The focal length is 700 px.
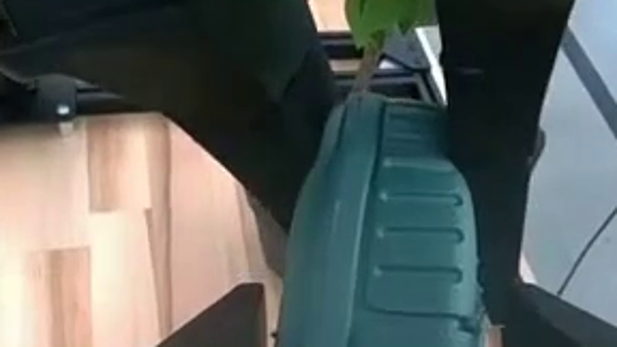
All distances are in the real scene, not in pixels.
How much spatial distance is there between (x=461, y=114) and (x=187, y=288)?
427 millimetres

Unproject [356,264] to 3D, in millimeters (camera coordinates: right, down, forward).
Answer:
(7, 12, 93)

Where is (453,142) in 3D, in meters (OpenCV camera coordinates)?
(0.021, -0.004, 0.100)

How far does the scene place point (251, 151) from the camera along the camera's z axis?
0.348ft

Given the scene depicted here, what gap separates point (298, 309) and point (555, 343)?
0.108ft

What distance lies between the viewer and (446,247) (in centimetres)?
9.4

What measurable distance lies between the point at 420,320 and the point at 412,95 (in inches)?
21.84

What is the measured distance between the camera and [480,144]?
0.326 feet

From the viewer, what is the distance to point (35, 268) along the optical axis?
494mm

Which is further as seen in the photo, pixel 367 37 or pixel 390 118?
pixel 367 37

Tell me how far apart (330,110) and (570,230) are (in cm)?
161.9

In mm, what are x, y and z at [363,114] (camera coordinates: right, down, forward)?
(9, -9, 108)

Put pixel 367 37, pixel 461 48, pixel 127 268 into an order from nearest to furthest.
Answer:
1. pixel 461 48
2. pixel 367 37
3. pixel 127 268

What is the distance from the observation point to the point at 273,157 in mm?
107

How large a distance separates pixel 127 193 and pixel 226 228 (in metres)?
0.08

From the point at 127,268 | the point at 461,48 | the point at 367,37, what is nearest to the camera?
the point at 461,48

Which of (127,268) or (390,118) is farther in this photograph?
(127,268)

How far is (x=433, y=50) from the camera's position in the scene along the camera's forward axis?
2.159ft

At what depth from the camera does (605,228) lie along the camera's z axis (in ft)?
5.32

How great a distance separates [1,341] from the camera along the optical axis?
457 mm

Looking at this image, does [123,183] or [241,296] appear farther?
[123,183]

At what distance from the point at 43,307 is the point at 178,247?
101 millimetres

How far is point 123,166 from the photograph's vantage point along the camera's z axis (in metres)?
0.56
